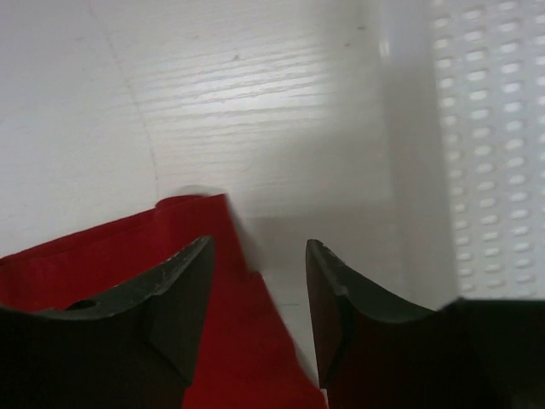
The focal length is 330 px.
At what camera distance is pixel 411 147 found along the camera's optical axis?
0.180 m

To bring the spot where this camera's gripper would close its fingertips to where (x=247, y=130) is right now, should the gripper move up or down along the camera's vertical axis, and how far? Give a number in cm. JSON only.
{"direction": "up", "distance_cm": 6.0}

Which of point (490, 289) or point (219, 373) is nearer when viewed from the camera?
point (490, 289)

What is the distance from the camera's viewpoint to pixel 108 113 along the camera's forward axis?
0.190 metres

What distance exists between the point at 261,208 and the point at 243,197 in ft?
0.039

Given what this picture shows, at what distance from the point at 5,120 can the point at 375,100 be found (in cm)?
21.5

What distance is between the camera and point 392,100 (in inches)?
6.88

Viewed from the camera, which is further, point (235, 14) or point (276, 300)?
point (276, 300)

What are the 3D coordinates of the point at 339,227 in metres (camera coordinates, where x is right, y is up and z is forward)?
(0.039, -0.011, 0.194)

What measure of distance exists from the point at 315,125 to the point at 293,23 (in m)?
0.053

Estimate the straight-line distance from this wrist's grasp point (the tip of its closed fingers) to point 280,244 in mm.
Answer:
52

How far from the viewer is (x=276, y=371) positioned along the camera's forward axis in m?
0.220

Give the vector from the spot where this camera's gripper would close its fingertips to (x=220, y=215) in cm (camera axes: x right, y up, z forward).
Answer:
(-2.5, 1.3, 4.9)

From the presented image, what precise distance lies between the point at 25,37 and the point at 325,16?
0.165 metres

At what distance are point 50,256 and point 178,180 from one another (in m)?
0.102

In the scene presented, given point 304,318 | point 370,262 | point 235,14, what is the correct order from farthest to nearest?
point 370,262 → point 235,14 → point 304,318

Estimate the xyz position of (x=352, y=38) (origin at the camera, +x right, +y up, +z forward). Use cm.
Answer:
(4.1, 8.7, 16.9)

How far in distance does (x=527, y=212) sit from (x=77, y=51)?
26.4cm

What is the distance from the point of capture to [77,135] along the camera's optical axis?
195 millimetres

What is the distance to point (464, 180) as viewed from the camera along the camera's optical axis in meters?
0.181

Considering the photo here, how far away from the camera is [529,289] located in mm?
191

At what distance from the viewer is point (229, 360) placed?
220 millimetres

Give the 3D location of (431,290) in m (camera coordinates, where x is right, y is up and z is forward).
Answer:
(0.095, -0.049, 0.198)

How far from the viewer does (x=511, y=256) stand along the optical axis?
0.615ft

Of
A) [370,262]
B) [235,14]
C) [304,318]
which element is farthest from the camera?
[370,262]

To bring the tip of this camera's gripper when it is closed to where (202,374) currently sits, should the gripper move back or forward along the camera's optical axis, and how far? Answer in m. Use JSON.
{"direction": "back", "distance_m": 0.050}

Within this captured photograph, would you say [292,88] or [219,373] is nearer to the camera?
[292,88]
